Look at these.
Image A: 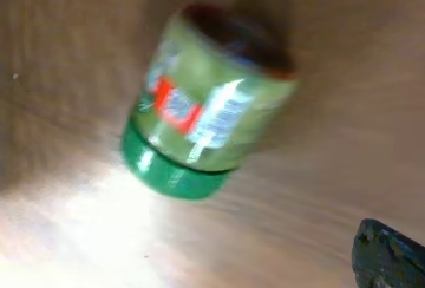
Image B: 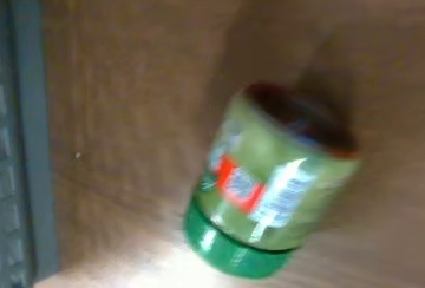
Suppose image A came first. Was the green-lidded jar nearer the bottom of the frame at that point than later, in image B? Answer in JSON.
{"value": "no"}
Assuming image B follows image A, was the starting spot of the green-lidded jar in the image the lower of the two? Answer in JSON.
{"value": "no"}
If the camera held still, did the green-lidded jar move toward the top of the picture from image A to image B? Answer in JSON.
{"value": "no"}
